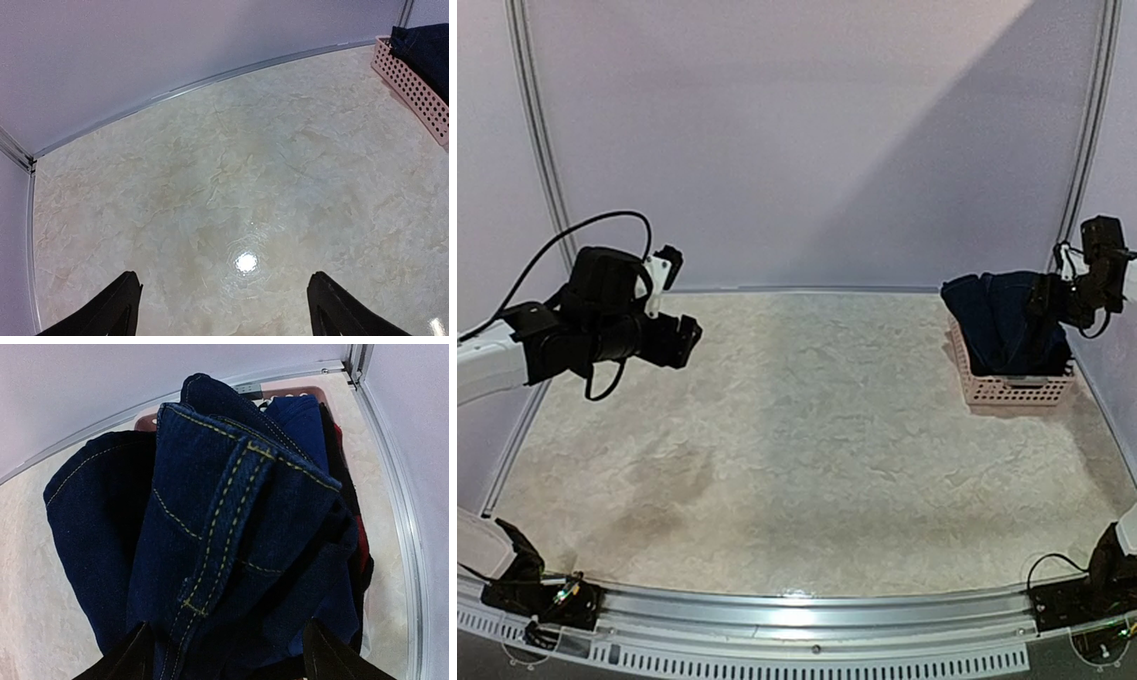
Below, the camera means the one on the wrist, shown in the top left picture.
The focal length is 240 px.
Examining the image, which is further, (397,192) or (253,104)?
(253,104)

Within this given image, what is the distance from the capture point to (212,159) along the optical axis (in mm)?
390

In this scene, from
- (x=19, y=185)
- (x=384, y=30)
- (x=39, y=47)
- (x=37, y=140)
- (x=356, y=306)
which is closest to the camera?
(x=356, y=306)

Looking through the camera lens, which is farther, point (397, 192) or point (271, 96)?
point (271, 96)

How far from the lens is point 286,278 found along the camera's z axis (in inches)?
11.04

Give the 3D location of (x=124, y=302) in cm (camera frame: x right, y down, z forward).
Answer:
(-3.8, 5.4, 7.7)

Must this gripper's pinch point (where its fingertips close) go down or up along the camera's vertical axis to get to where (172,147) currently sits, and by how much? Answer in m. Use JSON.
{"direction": "up", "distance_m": 0.082}

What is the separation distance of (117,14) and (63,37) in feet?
0.347

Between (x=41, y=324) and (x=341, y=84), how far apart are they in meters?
0.744

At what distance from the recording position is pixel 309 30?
0.499 m

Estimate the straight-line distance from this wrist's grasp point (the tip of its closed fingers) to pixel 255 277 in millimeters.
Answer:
220

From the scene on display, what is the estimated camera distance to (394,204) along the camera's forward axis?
0.309 m

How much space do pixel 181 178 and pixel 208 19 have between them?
30.6 centimetres

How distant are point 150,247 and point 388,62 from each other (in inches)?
24.34

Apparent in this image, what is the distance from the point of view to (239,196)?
350 millimetres

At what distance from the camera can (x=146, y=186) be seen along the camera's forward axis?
377mm

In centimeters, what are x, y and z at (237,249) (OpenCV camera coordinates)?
(2.0, 11.6, 30.9)

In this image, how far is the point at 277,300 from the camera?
266mm

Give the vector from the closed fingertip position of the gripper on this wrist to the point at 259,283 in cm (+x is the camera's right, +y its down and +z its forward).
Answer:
(4.8, 10.3, 18.8)

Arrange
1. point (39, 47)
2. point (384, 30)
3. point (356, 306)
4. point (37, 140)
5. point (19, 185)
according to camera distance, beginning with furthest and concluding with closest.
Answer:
1. point (384, 30)
2. point (37, 140)
3. point (19, 185)
4. point (39, 47)
5. point (356, 306)

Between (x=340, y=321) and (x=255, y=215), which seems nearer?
(x=340, y=321)

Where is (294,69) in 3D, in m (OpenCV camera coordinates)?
(0.162, -0.216, 0.497)

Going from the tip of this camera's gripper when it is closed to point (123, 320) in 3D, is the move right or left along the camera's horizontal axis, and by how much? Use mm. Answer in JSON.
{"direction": "left", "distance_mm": 41}

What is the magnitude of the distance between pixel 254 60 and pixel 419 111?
400 millimetres

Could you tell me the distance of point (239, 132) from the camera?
16.32 inches

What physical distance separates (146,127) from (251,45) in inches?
11.51

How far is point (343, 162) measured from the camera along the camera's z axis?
361mm
